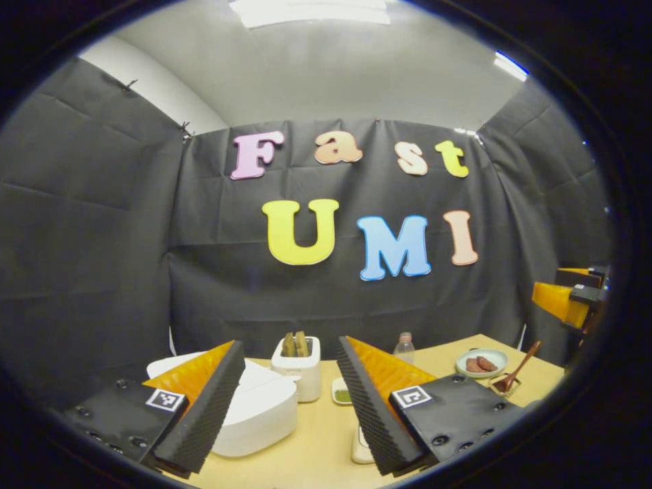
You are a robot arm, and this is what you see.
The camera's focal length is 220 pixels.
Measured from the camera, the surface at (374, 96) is 2078 millimeters away.
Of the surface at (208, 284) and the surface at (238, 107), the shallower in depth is the surface at (208, 284).
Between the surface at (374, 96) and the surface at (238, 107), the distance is 1867 millimeters.
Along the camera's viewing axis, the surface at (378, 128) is 1104 millimeters out.
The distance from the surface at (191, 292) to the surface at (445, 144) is 1735 millimeters.
